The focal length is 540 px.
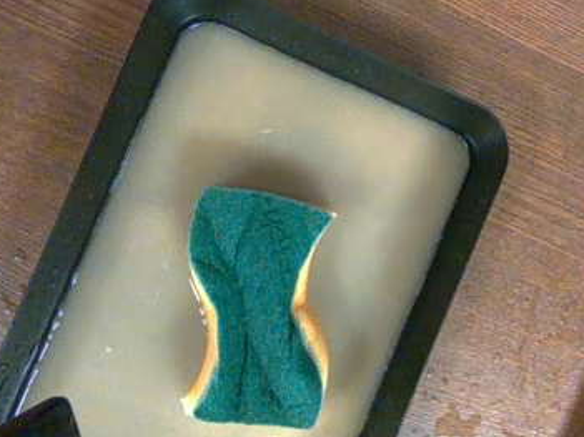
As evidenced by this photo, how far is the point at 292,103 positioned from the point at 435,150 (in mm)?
84

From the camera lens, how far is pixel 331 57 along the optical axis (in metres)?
0.28

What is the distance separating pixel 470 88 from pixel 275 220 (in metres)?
0.14

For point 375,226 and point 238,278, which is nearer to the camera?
point 238,278

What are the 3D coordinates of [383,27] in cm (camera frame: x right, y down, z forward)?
(5.3, -11.0, 30.9)

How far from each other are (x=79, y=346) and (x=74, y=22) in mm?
173

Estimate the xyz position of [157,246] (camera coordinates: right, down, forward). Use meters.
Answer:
(-0.071, 0.015, 0.296)

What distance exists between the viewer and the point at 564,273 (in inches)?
12.09

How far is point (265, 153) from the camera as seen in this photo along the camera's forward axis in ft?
0.98

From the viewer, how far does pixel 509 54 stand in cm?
31.1

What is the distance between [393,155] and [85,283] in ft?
0.59

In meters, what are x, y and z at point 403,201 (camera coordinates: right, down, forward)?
(0.063, -0.009, 0.300)

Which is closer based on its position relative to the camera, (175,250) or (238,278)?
(238,278)

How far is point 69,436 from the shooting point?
0.313ft

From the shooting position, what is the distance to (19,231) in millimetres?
300

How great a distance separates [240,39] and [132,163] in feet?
0.29

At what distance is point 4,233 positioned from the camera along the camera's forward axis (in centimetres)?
30.0

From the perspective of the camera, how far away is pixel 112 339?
0.965ft

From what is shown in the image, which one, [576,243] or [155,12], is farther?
[576,243]

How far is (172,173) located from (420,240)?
0.460 feet

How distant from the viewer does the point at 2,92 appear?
0.30 metres
